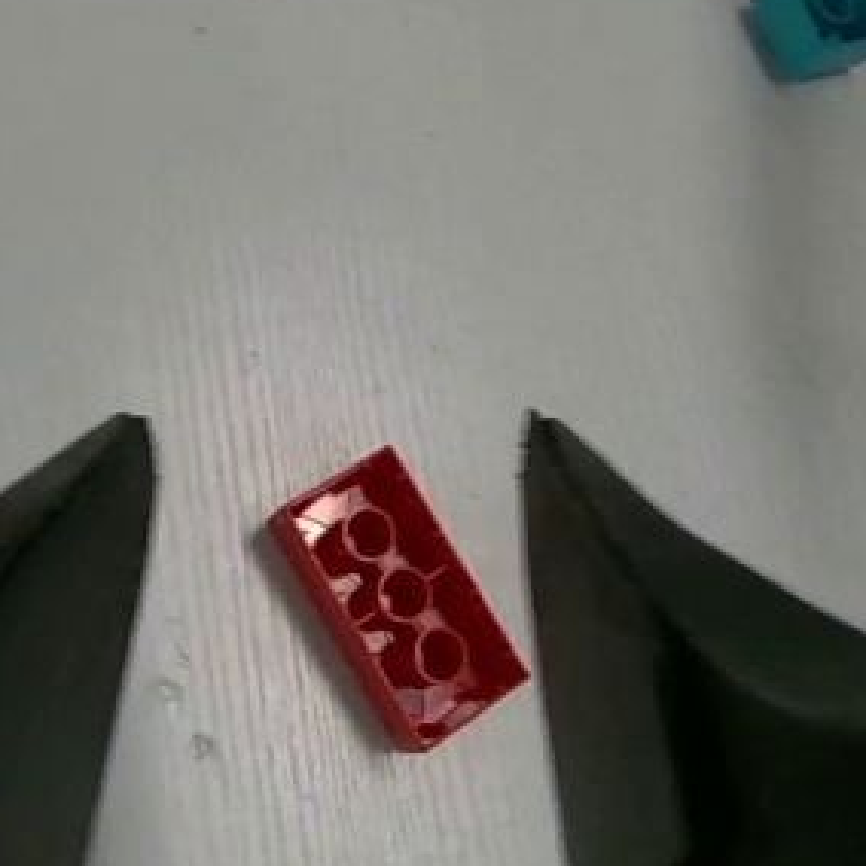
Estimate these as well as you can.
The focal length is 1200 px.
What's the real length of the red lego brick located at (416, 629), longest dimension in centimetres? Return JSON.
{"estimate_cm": 6.4}

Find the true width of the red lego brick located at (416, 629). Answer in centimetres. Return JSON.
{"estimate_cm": 3.4}

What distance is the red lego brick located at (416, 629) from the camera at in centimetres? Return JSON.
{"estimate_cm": 28.0}

